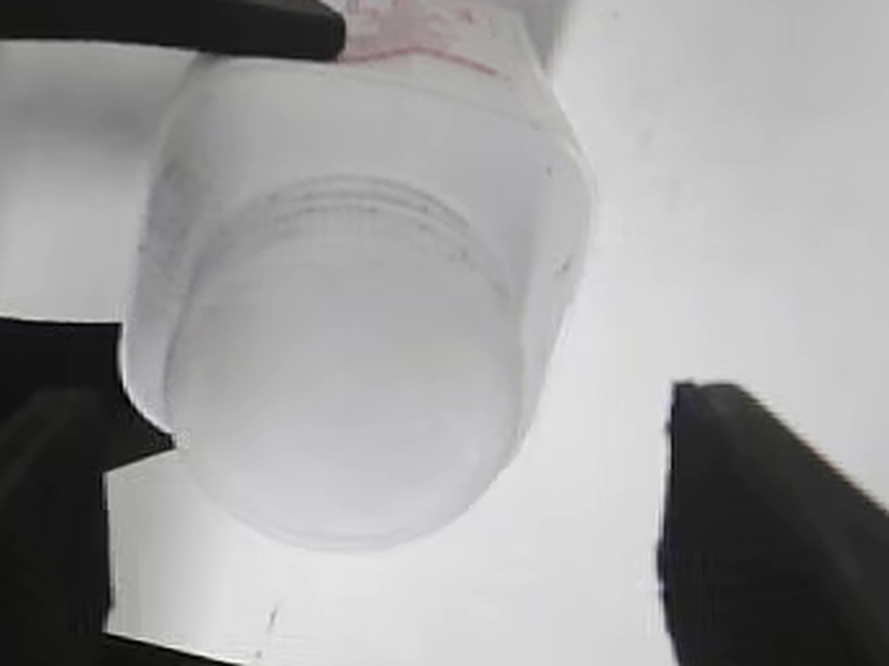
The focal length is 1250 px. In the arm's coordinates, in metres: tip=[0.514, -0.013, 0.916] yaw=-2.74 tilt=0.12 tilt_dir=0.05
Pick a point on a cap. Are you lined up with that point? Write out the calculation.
Cap: pixel (339, 393)
Where the gripper would land: (398, 418)
Offset right in the picture ≈ -0.006 m
Offset up in the picture ≈ 0.002 m
Picture right, in the arm's axes = (cos(yaw), sin(yaw)) = (cos(-2.74), sin(-2.74)) = (-0.920, -0.391)
Picture up, in the arm's axes = (-sin(yaw), cos(yaw)) = (0.391, -0.920)
Move = offset right × picture right + offset up × picture up = -0.006 × (-0.920, -0.391) + 0.002 × (0.391, -0.920) = (0.006, 0.001) m
Goal = tip + move = (0.514, -0.013) + (0.006, 0.001) = (0.520, -0.012) m
Distance to move = √(0.006² + 0.001²) = 0.006 m
Lined up (within 0.02 m)? 0.006 < 0.02, so yes
